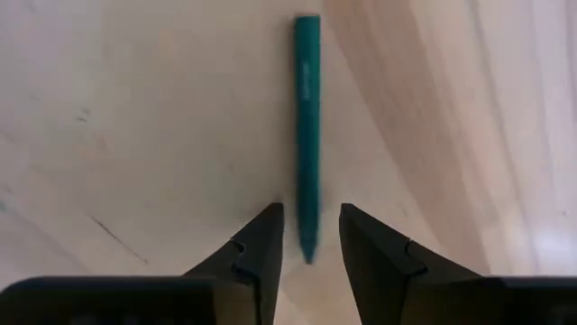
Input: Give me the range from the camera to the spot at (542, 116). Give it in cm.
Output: 12.5 cm.
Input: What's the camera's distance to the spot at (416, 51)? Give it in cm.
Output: 10.0 cm.
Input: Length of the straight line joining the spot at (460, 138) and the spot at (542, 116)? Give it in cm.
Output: 4.2 cm.
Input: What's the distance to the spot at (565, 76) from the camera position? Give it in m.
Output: 0.120 m.
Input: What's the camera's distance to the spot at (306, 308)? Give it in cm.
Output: 12.6 cm.
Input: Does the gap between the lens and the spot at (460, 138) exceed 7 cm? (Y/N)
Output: Y.
